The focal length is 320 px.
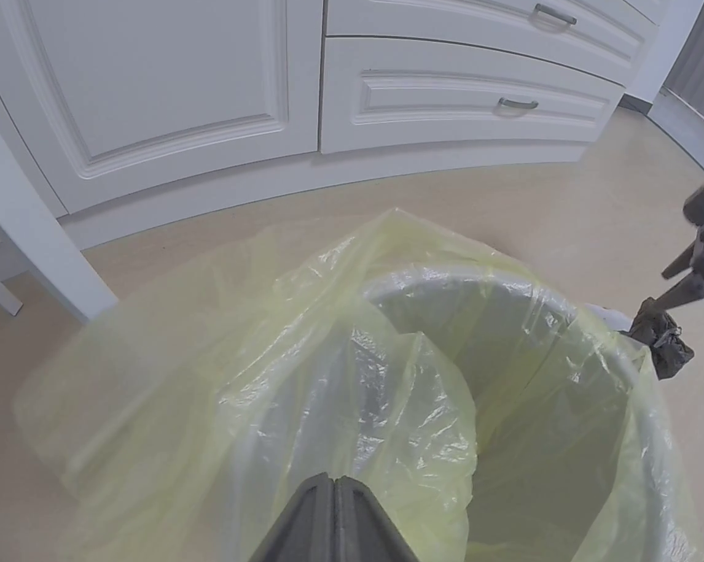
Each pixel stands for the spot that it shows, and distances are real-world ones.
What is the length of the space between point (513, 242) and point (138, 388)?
0.635 metres

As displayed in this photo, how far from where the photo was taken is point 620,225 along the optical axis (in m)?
0.666

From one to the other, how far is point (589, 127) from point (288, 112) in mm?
769

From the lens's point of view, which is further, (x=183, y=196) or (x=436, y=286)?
(x=183, y=196)

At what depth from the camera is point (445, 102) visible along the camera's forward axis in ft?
1.652

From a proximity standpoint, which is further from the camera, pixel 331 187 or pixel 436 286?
pixel 331 187

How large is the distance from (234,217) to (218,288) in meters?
0.146

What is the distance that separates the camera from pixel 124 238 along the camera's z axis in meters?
0.463

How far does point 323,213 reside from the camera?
539 mm

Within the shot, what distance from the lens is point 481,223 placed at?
57.4cm

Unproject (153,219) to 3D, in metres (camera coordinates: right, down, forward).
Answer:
(-0.325, -0.108, 0.469)

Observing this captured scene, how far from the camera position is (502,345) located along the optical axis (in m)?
0.169

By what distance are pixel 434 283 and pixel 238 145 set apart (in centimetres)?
40.2

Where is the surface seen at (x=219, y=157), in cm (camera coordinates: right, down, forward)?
(-19.1, -18.5, 43.1)

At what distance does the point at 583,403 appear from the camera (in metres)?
0.153

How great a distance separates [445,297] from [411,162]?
20.41 inches

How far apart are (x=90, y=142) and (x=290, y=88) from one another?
275mm

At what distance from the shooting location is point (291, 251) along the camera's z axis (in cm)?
48.1

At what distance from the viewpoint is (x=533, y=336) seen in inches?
6.37

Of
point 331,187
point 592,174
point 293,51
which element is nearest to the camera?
point 293,51

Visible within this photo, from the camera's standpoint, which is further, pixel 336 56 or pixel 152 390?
pixel 336 56

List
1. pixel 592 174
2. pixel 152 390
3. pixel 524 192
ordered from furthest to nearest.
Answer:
1. pixel 592 174
2. pixel 524 192
3. pixel 152 390

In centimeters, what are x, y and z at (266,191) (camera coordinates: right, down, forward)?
(-14.4, -15.7, 52.9)
